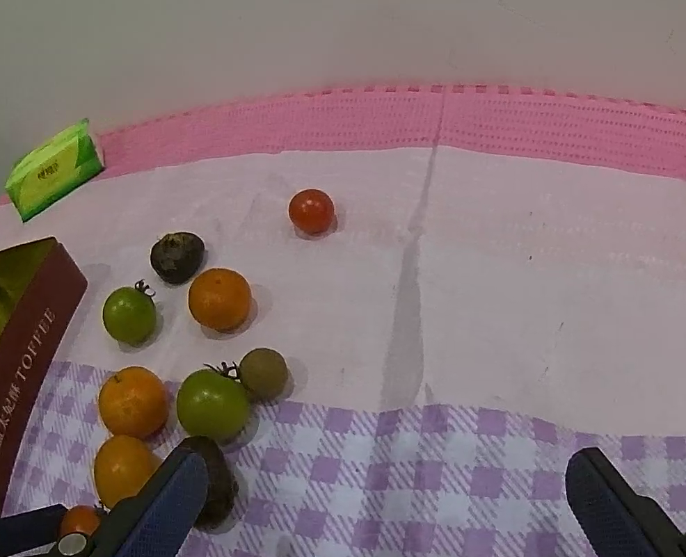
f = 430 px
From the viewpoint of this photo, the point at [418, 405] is 18 centimeters away.
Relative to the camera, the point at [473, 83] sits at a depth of 44 centimeters.
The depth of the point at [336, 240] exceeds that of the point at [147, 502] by 21 centimeters.
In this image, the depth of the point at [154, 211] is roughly 37 centimeters.
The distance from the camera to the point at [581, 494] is 9 centimeters.
